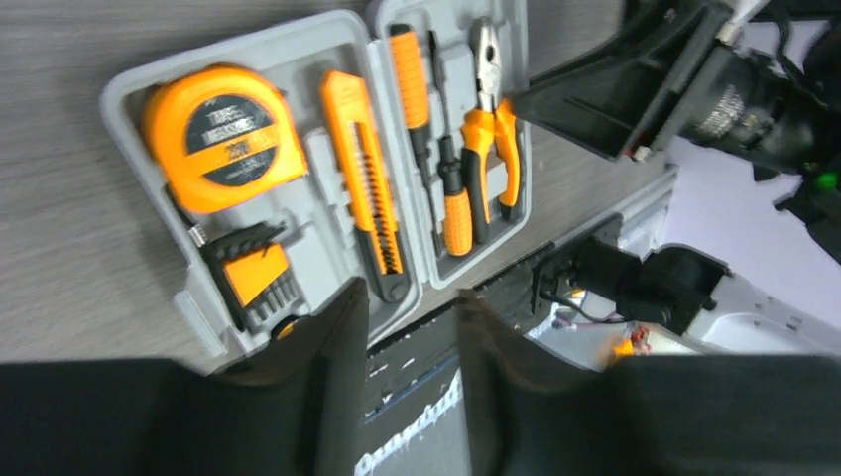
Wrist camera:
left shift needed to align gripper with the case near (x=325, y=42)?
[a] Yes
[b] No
a

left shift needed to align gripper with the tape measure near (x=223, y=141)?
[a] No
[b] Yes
b

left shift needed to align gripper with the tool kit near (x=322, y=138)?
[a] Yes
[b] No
a

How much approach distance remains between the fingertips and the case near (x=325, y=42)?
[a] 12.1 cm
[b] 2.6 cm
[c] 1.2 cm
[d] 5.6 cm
a

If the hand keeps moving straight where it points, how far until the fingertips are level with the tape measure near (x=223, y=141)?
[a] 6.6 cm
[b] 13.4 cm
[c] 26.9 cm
a

